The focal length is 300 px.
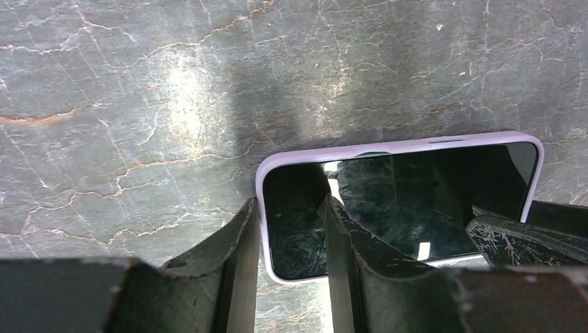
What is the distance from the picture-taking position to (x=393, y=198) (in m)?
0.158

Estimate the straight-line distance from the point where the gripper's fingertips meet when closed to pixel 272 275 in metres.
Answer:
0.047

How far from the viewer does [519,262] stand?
13.8 centimetres

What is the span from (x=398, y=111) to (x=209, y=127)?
93 mm

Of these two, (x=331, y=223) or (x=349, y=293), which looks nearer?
(x=349, y=293)

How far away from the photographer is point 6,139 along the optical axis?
132 mm

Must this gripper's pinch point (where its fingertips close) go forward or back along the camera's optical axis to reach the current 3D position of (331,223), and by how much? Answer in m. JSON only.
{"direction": "back", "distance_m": 0.028}

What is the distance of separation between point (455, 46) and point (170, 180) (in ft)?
0.499

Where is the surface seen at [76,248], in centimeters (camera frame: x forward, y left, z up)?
(15.6, 11.7, -4.2)

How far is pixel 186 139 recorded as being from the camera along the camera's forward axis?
5.58 inches

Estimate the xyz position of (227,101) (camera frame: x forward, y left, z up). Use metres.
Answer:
(0.137, 0.033, 0.030)

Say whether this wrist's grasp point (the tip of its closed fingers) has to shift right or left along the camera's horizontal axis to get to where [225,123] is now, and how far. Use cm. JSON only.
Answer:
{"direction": "left", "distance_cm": 3.3}

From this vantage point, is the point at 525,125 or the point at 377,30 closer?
the point at 377,30

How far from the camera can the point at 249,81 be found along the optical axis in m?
0.135

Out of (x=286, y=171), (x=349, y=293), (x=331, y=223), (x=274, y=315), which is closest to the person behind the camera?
(x=349, y=293)

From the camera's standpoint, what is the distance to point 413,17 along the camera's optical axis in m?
0.134

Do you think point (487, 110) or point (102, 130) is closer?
point (102, 130)

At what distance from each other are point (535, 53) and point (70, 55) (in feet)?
0.700

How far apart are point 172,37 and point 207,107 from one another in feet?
0.105

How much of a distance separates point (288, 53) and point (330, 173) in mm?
59

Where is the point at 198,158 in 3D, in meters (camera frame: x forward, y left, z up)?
(0.146, 0.049, 0.004)

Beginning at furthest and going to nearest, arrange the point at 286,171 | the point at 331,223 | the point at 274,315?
the point at 274,315, the point at 286,171, the point at 331,223

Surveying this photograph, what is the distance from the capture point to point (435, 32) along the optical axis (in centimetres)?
13.7

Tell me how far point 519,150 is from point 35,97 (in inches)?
9.05

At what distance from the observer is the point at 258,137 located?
5.73 inches

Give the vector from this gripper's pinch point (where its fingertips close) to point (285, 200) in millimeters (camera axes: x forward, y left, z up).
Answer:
(0, 5, 2)

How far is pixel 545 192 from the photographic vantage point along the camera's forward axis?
18.1 cm
